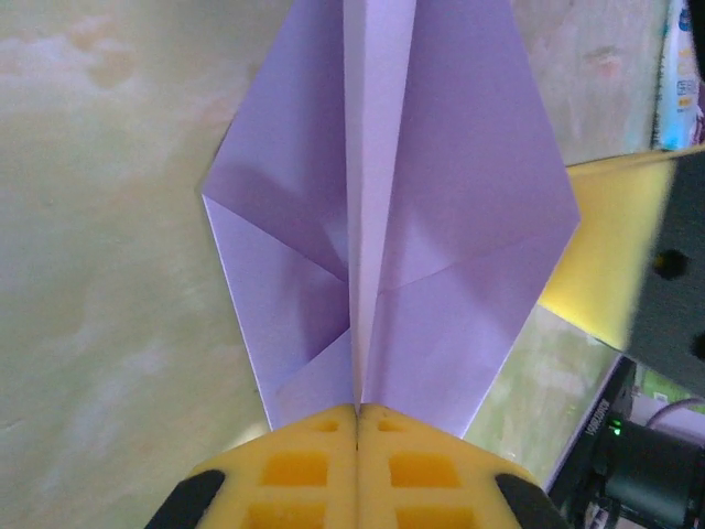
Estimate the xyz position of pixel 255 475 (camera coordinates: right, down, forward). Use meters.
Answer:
(-0.015, 0.031, 0.064)

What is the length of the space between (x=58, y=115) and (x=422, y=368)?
0.257 ft

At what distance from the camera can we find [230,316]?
0.295 feet

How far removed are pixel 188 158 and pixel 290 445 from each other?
54mm

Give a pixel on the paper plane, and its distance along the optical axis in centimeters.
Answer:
[441, 187], 8.3 centimeters

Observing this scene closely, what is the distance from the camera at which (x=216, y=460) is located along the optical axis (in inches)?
2.68

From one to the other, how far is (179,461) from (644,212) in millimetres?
101

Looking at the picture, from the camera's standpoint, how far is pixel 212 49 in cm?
7.8

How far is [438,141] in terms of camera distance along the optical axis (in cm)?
8.1

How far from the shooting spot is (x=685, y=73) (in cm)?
32.8

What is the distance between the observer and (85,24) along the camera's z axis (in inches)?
2.52

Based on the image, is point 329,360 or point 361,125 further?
point 329,360

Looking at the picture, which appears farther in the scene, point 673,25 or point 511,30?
point 673,25

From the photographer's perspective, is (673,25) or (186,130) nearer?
(186,130)

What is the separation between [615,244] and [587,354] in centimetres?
26.3

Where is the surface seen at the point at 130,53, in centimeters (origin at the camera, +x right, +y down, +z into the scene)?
(-3.6, -3.4, 6.9)

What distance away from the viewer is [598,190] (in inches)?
3.25

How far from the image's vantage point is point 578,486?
1.005 feet
